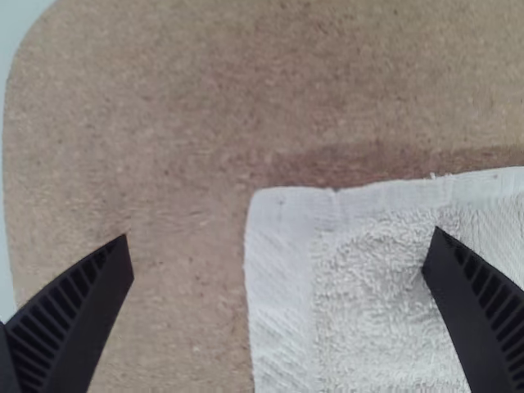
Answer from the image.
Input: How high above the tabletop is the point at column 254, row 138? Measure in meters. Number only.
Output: 0.000
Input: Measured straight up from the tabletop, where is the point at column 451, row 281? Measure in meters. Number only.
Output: 0.017
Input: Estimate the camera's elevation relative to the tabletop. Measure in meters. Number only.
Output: 0.124
